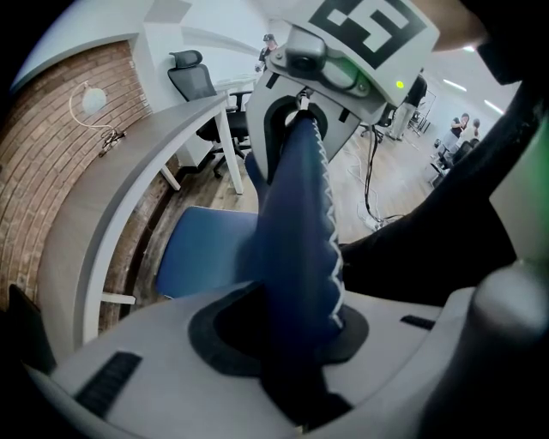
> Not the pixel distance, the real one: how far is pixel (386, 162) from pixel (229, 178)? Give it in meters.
That's roughly 2.032 meters.
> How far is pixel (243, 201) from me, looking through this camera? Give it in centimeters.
Around 102.5 centimeters.
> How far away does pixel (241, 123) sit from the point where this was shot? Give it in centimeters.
That's 86.8 centimeters.
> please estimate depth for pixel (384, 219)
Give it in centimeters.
Pixel (384, 219) sits about 92.5 centimeters away.
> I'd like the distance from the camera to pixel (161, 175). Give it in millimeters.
Maybe 903 millimeters.
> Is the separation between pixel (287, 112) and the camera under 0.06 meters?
No
